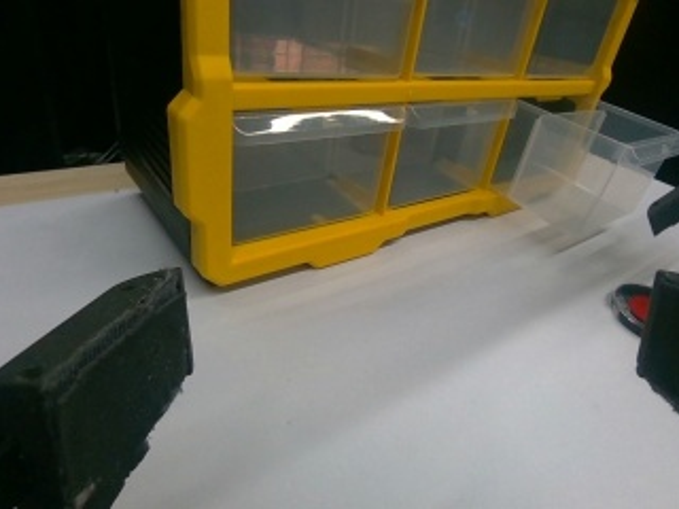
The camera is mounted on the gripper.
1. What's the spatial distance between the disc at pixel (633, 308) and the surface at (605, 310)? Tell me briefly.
From the disc at pixel (633, 308) to the surface at (605, 310) it is 1.8 cm.
